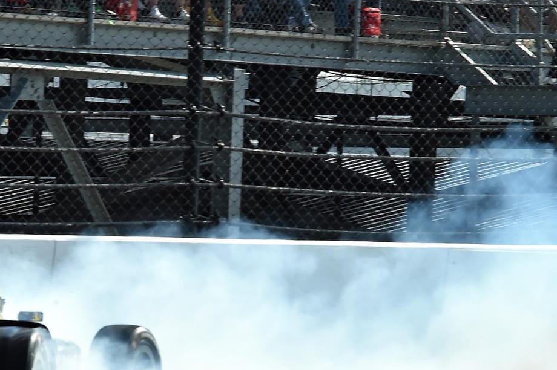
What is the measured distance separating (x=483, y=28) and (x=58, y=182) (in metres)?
3.71

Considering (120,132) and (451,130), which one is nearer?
(451,130)

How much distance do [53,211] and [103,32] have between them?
2.08m

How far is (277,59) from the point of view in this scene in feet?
45.6

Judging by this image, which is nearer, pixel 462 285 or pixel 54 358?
pixel 54 358

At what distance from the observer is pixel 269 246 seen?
11.0 meters

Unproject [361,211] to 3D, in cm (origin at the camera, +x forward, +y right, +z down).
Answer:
(1325, 63, 20)

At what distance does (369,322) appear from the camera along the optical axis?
10.8 meters

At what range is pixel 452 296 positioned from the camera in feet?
35.6

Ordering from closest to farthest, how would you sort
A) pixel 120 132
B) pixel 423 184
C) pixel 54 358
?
pixel 54 358
pixel 423 184
pixel 120 132

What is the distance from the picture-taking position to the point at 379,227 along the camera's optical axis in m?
12.6

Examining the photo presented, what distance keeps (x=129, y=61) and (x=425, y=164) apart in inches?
120

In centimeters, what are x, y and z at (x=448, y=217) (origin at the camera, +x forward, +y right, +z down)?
(1191, 116, 22)

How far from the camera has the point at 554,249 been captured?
11.0 metres

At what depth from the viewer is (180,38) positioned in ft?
45.4

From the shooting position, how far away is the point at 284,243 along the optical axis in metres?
11.0

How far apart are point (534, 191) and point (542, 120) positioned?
276 cm

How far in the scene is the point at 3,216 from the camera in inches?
603

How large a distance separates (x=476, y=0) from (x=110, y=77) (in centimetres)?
302

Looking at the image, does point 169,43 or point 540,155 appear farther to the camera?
point 169,43

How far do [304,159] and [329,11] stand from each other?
1.34m

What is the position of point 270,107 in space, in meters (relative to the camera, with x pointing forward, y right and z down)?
(15.01, -0.07, -0.67)

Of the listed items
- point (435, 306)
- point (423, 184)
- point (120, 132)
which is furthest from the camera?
point (120, 132)
